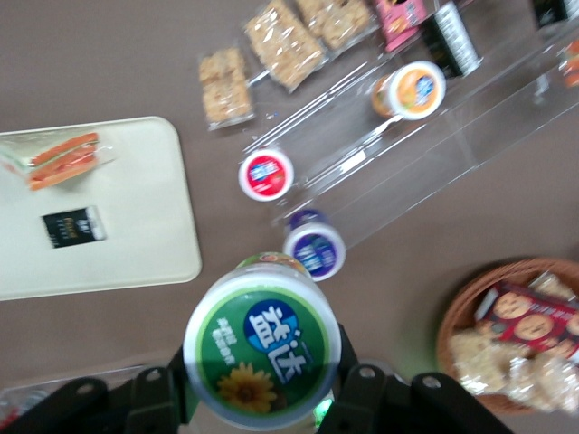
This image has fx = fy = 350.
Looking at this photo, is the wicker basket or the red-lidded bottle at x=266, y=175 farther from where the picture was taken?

the wicker basket

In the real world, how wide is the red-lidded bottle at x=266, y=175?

around 5.7 cm

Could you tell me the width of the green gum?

around 5.4 cm

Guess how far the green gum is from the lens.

around 11.9 cm

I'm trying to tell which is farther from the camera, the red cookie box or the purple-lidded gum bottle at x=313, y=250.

the red cookie box

